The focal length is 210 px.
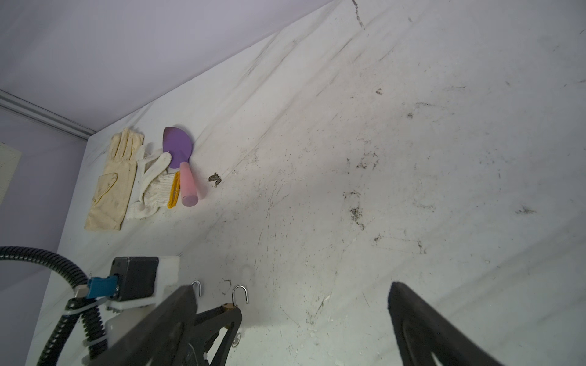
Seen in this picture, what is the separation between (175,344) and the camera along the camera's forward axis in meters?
0.082

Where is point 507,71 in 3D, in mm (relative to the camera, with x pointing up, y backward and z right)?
(116, -240, 255)

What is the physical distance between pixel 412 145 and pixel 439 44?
14.5cm

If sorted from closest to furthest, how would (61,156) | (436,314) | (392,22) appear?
(436,314), (392,22), (61,156)

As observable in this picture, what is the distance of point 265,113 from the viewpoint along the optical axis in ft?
1.231

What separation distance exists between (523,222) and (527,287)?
55 millimetres

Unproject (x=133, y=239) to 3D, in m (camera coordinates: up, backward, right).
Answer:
(-0.120, -0.421, -0.319)

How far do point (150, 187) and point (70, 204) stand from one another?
0.392 meters

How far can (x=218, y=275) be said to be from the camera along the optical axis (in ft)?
1.034

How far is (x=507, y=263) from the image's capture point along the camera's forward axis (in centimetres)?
19.3

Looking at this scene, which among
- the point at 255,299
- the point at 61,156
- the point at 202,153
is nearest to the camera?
the point at 255,299

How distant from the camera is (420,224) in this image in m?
0.230

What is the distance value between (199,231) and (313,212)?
20.7 cm

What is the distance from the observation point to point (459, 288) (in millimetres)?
202

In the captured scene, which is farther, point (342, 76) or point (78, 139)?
point (78, 139)

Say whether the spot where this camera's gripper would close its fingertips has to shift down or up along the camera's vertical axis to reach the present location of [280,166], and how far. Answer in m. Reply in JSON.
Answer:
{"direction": "up", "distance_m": 0.066}

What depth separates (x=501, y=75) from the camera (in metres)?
0.241

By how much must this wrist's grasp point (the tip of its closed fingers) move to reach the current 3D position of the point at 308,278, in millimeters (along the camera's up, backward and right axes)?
(-70, -167, 25)

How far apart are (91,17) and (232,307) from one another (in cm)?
56.9

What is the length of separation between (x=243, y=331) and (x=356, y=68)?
1.297 ft

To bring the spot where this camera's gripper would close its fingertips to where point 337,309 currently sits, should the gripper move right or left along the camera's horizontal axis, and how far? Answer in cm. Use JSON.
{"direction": "right", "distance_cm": 5.6}

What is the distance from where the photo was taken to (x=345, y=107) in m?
0.312

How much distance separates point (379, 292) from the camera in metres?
0.227

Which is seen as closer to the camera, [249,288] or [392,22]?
[249,288]

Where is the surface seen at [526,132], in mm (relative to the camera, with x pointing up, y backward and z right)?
(44, -216, 250)

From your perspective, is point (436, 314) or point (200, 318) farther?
point (200, 318)

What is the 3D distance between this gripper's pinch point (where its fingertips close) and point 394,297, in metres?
0.048
